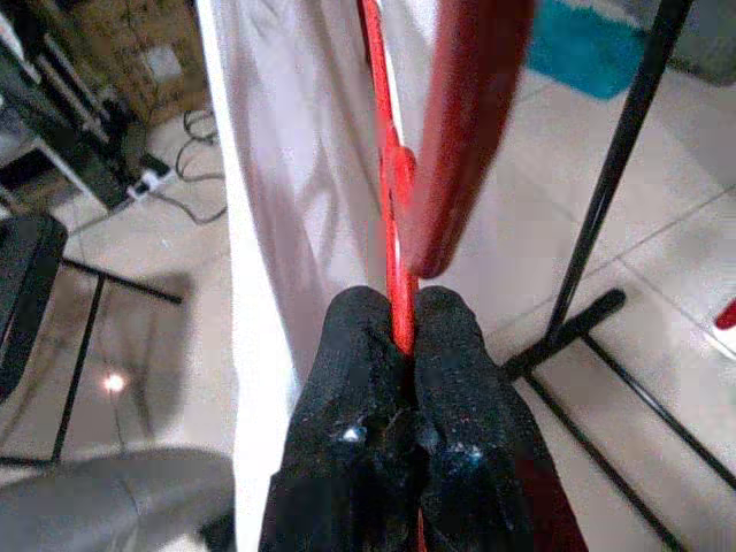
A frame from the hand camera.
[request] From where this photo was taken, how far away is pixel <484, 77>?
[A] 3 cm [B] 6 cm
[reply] B
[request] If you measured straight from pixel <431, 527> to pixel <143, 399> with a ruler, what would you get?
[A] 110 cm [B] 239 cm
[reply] A
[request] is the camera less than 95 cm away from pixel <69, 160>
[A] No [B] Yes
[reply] A
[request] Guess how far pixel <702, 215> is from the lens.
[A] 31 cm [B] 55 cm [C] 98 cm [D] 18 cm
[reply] C
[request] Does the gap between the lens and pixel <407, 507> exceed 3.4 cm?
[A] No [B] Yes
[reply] B
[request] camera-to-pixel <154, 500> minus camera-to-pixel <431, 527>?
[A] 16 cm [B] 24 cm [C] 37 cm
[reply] C
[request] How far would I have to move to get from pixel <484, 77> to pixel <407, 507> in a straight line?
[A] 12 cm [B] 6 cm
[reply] B
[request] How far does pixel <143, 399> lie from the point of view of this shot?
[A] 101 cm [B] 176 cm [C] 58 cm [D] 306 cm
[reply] A
